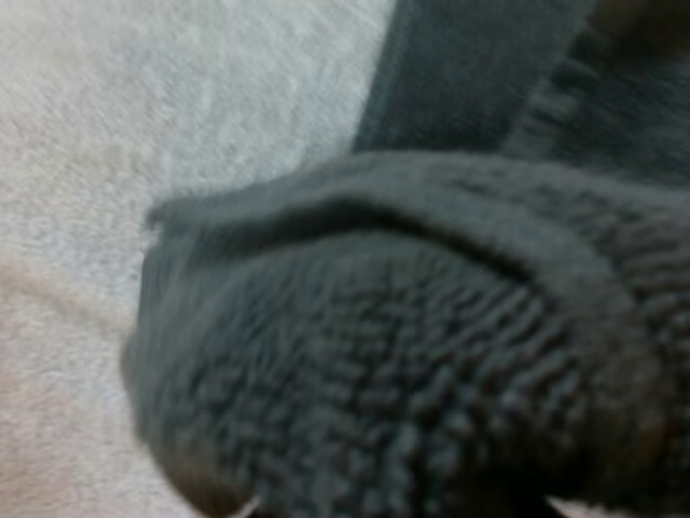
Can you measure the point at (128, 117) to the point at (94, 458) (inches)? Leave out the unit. 5.8
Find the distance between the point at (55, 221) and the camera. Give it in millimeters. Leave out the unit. 293
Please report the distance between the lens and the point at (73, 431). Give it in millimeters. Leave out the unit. 284
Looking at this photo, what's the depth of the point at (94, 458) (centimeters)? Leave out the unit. 28.2
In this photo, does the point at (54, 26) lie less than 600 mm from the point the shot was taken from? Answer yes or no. yes
